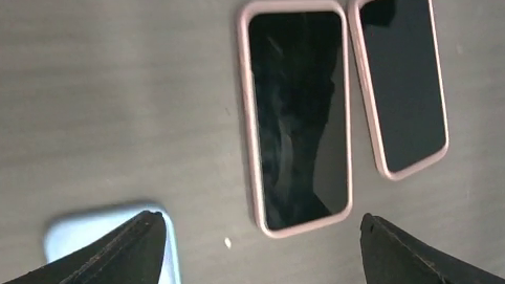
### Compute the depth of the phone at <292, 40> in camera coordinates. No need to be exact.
28 centimeters from the camera.

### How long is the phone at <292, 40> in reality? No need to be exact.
17 centimeters, roughly.

